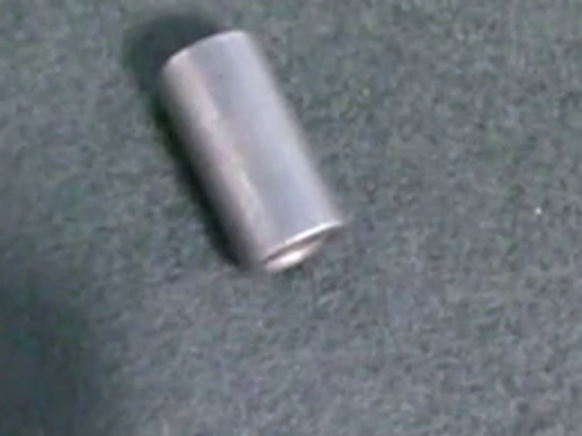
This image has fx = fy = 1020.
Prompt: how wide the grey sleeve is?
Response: 1.6 centimeters

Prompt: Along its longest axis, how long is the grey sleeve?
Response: 3.4 centimeters

